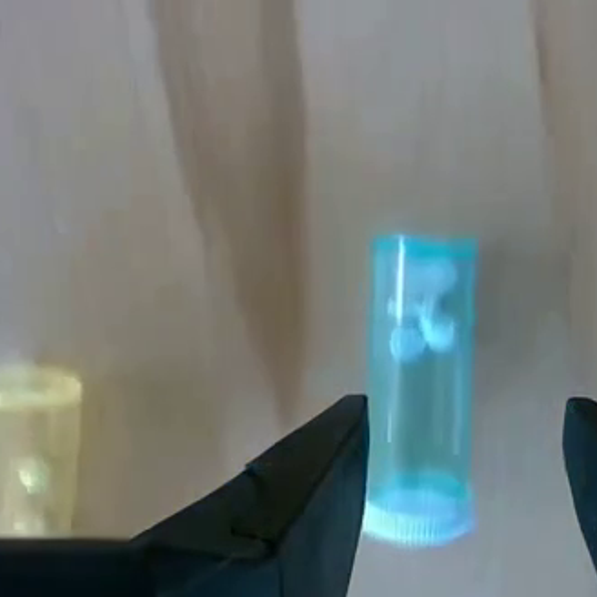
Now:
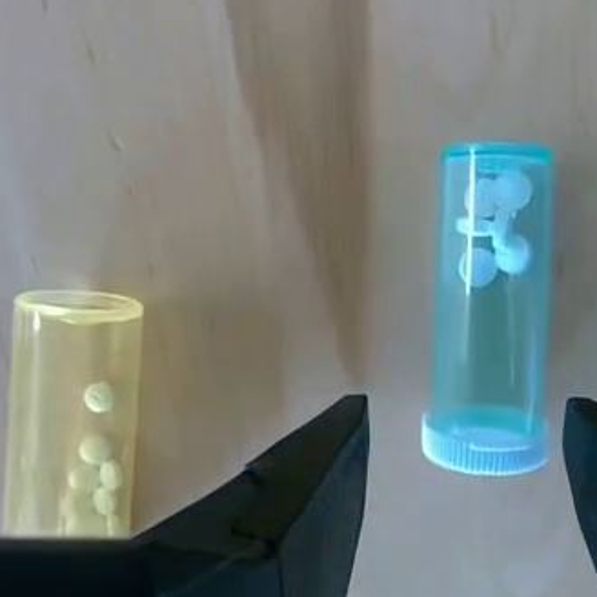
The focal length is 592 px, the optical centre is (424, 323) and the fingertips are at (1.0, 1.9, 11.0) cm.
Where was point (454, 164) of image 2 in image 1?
[385, 253]
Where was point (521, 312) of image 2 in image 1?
[448, 384]
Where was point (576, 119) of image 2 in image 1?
[496, 208]
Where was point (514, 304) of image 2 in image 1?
[441, 378]
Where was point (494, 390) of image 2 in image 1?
[426, 456]
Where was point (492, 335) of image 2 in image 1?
[422, 406]
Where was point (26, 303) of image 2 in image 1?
out of view
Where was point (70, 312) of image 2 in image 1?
[7, 393]
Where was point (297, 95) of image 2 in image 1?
[237, 185]
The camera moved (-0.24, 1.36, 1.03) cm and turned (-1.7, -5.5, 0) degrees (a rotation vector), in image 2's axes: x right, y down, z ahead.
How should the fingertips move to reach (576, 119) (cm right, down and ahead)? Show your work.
In image 1: (496, 208)
Lens distortion: small
Without the rotation = (496, 208) rotated by (1.7, 5.5, 0) degrees = (555, 188)
Disparity in y = 188 - 119 = 69 px
Pixels from centre = 188 - 323 = -135 px
Depth = (focal length * move down - pixels from centre * move ahead) / disparity = (592 * 1.36 - (-135) * 1.03) / 69 = (805.12 - (-139.05)) / 69 = 944.17 / 69 = 13.7 cm
Right of the camera = (x - centre x) * depth / focal length = (576 - 424) * 13.7 / 592 = 3.5 cm
Down from the camera = (y - centre y) * depth / focal length = (119 - 323) * 13.7 / 592 = -4.7 cm
From the fingertips = (right, down, depth) - fingertips = (3.5, -4.7, 13.7) - (1.0, 1.9, 11.0) = (2.5, -6.6, 2.7) cm
Between the fingers? no
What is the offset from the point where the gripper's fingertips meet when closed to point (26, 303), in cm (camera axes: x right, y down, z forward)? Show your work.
In image 1: out of view, so can't triangulate
Estimated depth ≈ 12.2 cm
Right of the camera = (x - centre x) * depth / focal length = (26 - 424) * 12.2 / 592 = -8.2 cm
Down from the camera = (y - centre y) * depth / focal length = (303 - 323) * 12.2 / 592 = -0.4 cm
From the fingertips = (right, down, depth) - fingertips = (-8.2, -0.4, 12.2) - (1.0, 1.9, 11.0) = (-9.2, -2.3, 1.2) cm
Between the fingers? no
